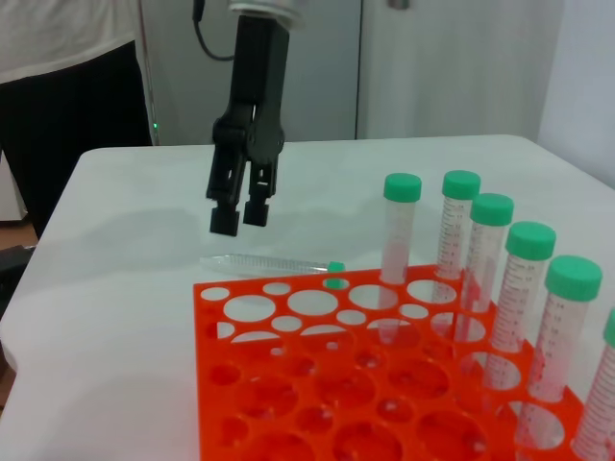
Input: Which is further off, the spot at pixel (61, 97) or the spot at pixel (106, 386)?
Output: the spot at pixel (61, 97)
Input: Which sits in front relative to the camera, the spot at pixel (586, 344) or the spot at pixel (272, 281)?
Output: the spot at pixel (272, 281)
Input: Tell me the distance between the camera and the spot at pixel (374, 112). Round it.
Output: around 175cm
